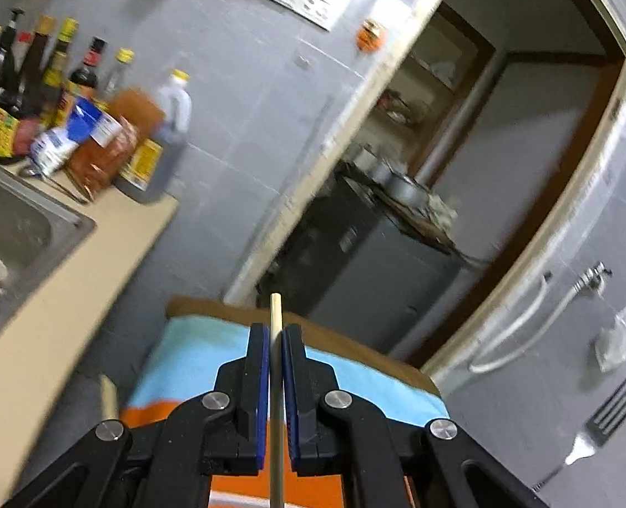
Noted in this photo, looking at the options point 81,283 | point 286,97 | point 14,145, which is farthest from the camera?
point 286,97

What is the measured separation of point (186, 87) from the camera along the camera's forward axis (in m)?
0.582

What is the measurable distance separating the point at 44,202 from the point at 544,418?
4.120 ft

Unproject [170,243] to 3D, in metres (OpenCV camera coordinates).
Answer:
(-0.324, -0.024, 0.731)

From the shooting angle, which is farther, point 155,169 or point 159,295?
point 159,295

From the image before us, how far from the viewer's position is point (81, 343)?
0.957 feet

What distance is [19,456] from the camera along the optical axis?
158mm

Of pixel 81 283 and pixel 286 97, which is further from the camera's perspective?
pixel 286 97

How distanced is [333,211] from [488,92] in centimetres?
124.8

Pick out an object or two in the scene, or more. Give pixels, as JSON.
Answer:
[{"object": "chopstick", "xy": [275, 437]}, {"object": "fork", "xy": [598, 426]}]

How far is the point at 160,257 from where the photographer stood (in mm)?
743

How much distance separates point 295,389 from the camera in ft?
0.275

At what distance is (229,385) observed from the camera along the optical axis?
86 mm

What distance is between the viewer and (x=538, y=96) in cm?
127.7

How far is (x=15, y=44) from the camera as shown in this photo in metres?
0.346

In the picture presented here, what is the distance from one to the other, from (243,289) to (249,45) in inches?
22.00

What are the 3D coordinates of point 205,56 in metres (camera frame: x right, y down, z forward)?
(-0.199, -0.384, 0.557)

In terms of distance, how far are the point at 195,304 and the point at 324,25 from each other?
1.833 ft
